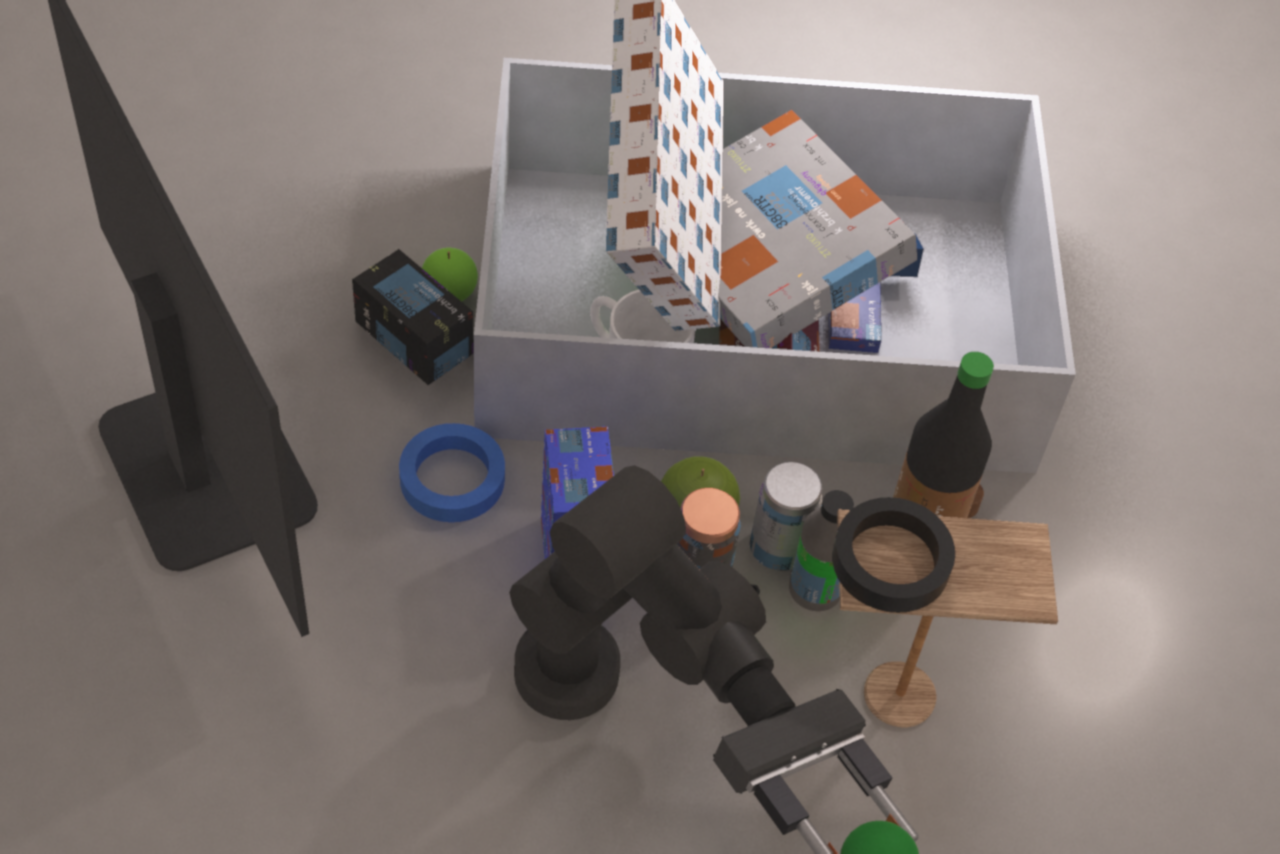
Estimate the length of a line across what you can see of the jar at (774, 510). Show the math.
Actual size ≈ 4.8 cm
Endpoints: (757, 503), (802, 523)
Size in the image = √((802 - 757)² + (523 - 503)²) = 49 px
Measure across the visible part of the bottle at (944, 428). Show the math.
Actual size ≈ 7.2 cm
Endpoints: (919, 419), (991, 445)
Size in the image = √((991 - 919)² + (445 - 419)²) = 77 px
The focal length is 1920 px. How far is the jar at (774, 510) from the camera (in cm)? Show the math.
Distance from the camera = focal length · actual size / size in the image = 1920 · 4.8 / 49 = 188.1 cm
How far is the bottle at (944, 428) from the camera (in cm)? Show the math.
Distance from the camera = focal length · actual size / size in the image = 1920 · 7.2 / 77 = 179.5 cm
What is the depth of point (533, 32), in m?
2.411
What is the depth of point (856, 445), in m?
2.019
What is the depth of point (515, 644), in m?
1.881
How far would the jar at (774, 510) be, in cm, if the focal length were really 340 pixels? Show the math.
Distance from the camera = focal length · actual size / size in the image = 340 · 4.8 / 49 = 33.3 cm
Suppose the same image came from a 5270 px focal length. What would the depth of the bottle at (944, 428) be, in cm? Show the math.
Distance from the camera = focal length · actual size / size in the image = 5270 · 7.2 / 77 = 492.8 cm
